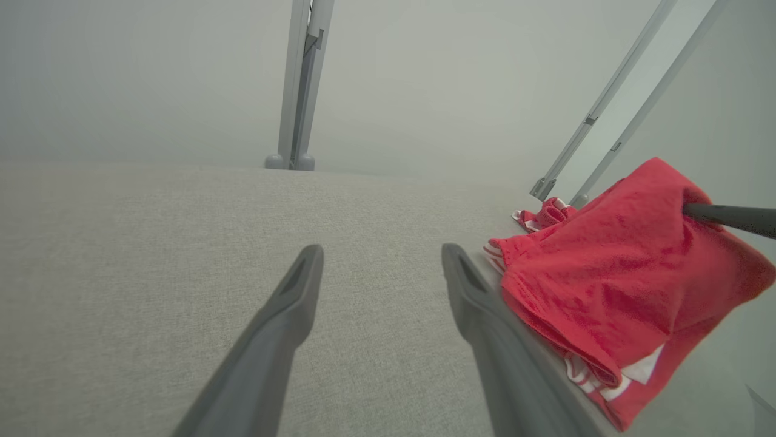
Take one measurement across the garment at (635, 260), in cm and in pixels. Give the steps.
True span: about 18.5 cm
Endpoints: (549, 342), (705, 195)
Apparent span = sqrt((705 - 549)^2 + (342 - 195)^2) = 214 px
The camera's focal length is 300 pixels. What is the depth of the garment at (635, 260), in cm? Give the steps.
Depth = focal length * true span / apparent span = 300 * 18.5 / 214 = 25.9 cm
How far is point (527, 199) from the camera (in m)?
0.574
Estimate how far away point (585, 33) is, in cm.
78.9
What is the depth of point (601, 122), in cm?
101.3
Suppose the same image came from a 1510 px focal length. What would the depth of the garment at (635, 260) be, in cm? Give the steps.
Depth = focal length * true span / apparent span = 1510 * 18.5 / 214 = 130.5 cm
